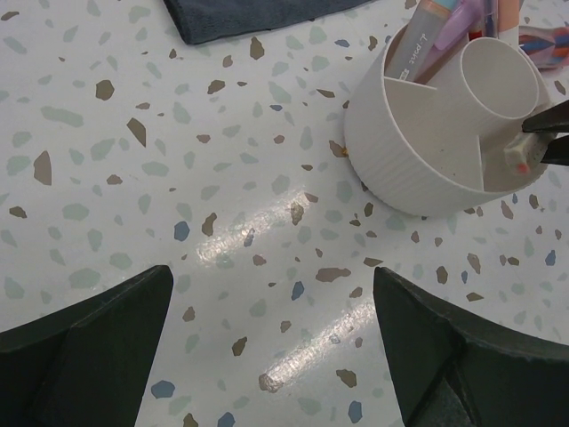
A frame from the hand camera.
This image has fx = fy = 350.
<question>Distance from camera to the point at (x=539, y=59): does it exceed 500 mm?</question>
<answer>No.</answer>
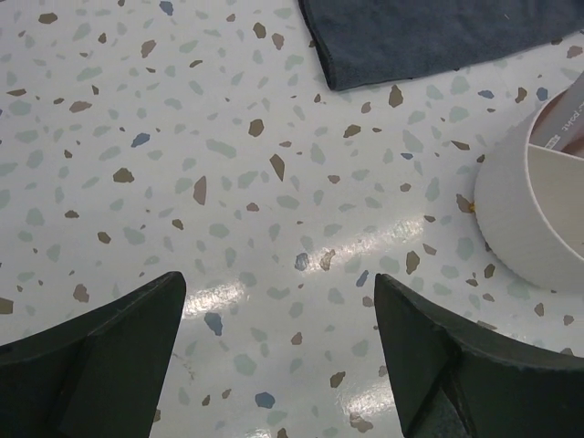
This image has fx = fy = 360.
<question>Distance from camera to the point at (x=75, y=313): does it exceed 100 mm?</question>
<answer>Yes.</answer>
